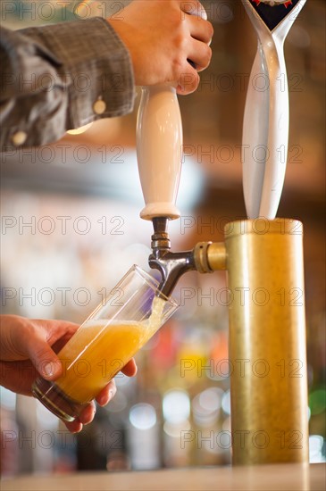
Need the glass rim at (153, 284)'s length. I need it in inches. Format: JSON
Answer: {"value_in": 2.8}
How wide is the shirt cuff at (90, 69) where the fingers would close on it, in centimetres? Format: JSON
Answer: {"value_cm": 8.0}
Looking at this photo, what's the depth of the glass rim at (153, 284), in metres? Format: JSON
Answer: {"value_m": 1.318}
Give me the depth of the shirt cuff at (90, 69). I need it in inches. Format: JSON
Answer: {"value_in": 48.8}
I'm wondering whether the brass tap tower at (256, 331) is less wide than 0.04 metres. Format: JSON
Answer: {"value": false}
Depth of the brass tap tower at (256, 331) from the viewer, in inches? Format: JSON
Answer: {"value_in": 48.3}
